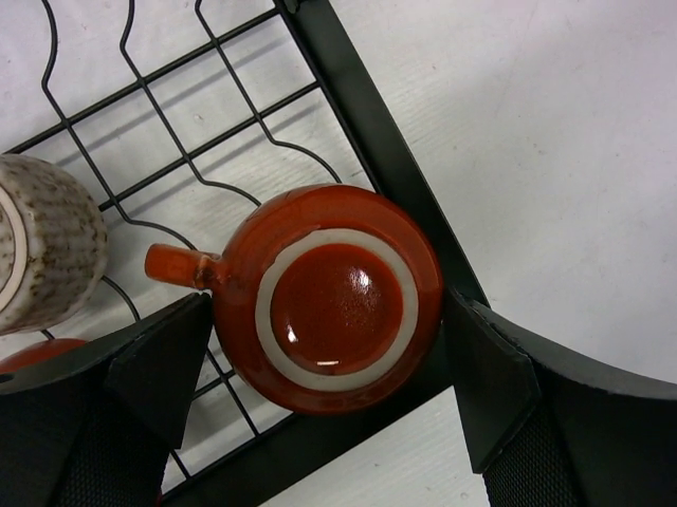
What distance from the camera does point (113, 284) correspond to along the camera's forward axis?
19.0 centimetres

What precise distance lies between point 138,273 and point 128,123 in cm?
7.1

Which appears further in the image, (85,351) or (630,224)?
(630,224)

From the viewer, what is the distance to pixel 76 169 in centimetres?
19.2

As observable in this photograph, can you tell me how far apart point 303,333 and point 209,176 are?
0.368 ft

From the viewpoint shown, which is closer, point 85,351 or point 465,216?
point 85,351

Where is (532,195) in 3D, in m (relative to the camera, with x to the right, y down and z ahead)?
(0.101, -0.033, 0.220)

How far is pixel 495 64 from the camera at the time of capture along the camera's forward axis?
0.702 feet

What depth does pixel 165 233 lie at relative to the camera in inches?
7.82

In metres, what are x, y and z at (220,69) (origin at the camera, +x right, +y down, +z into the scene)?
(-0.060, -0.091, 0.198)

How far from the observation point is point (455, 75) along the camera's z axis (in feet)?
0.694

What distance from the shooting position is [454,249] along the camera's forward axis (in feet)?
0.469

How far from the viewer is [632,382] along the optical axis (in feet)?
0.226

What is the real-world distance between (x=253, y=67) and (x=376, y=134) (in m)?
0.092

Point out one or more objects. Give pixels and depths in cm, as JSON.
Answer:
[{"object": "orange-red cup", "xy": [336, 298], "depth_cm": 12.3}, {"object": "handle", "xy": [175, 264], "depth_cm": 13.2}, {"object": "frame bar", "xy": [370, 116], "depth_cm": 14.3}, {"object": "speckled beige cup", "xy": [42, 243], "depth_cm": 13.4}]

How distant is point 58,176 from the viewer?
15.3 centimetres

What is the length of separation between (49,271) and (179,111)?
0.098 metres

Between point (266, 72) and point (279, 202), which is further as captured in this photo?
point (266, 72)
